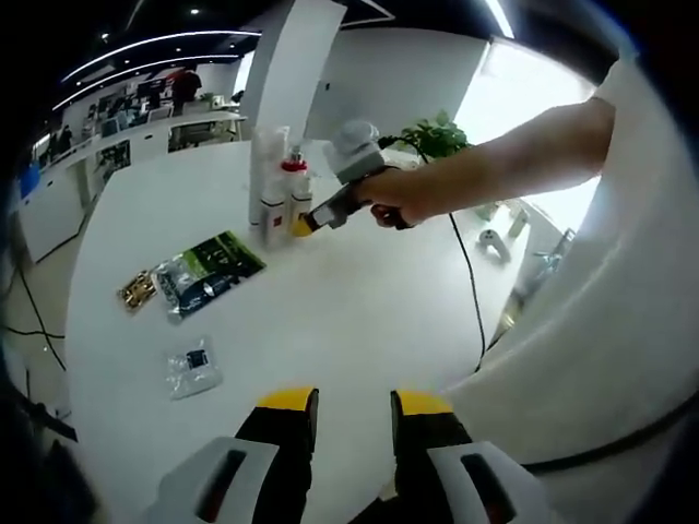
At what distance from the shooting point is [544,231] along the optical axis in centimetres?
156.0

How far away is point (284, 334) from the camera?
0.836 feet

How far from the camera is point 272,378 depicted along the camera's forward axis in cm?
21.4

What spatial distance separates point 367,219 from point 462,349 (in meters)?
0.342

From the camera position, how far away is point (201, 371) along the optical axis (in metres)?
0.189

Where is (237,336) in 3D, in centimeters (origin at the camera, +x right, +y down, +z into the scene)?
(-13.5, 5.9, 23.3)

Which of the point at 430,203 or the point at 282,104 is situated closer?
the point at 430,203

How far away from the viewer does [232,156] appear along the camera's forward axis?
630 mm

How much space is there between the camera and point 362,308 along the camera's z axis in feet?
1.042

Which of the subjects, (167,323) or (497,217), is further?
(497,217)

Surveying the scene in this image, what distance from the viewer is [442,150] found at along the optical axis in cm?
89.3

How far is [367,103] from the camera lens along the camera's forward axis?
234.8 cm

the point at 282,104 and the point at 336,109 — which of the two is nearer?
the point at 282,104

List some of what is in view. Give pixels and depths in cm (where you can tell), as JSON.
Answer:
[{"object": "green-black sachet", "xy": [208, 268], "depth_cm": 28.2}, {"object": "black cable", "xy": [474, 295]}, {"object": "potted plant", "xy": [431, 137], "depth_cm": 87.4}, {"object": "clear packet", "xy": [194, 366]}, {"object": "white table", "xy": [360, 295], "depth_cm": 33.6}, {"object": "small gold packet", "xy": [137, 289]}]

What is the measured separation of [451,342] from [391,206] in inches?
8.43

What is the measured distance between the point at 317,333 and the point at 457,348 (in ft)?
0.671

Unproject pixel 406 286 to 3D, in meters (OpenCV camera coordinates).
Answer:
(0.083, 0.003, 0.378)

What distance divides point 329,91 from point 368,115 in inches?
35.07
